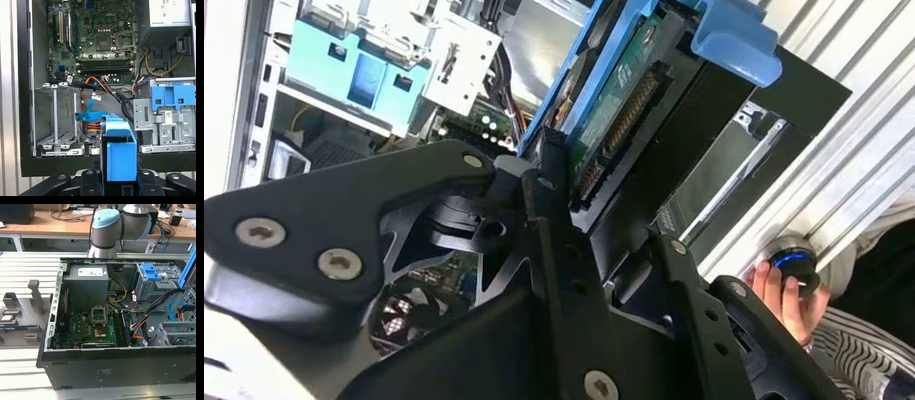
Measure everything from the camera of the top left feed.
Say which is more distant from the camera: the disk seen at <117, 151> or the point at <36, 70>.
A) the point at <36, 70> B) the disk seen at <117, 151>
A

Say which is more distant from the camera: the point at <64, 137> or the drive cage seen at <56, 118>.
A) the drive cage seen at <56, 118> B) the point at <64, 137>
B

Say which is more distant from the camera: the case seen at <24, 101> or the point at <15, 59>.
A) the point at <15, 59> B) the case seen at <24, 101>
A

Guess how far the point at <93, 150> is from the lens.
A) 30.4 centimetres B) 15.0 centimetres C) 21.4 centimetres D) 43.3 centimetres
A

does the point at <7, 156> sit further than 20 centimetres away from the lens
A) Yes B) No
A

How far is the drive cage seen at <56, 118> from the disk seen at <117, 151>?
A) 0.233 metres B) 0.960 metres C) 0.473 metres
A

